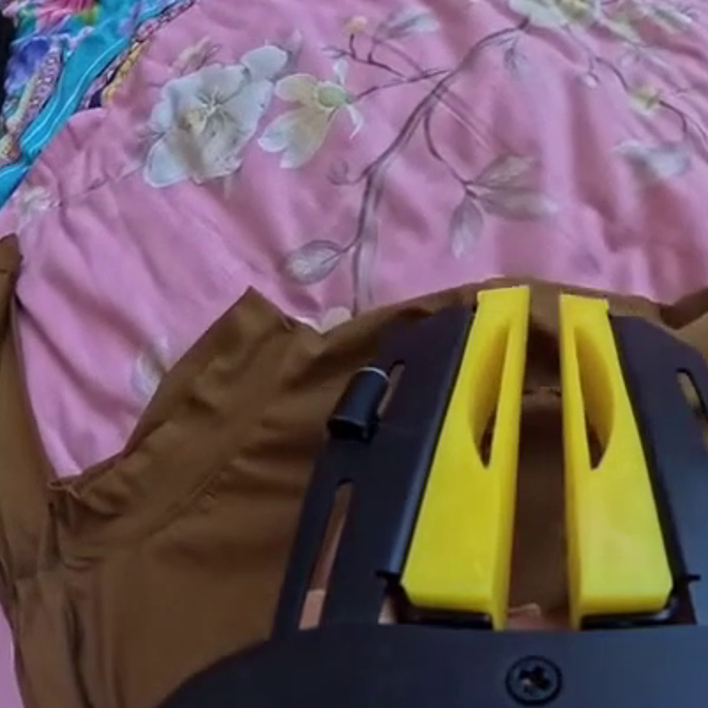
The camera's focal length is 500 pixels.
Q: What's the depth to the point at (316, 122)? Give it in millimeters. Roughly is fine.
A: Roughly 277 mm.
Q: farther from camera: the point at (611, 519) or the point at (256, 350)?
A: The point at (256, 350).
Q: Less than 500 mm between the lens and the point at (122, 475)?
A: Yes.
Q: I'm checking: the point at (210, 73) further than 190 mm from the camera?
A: Yes.
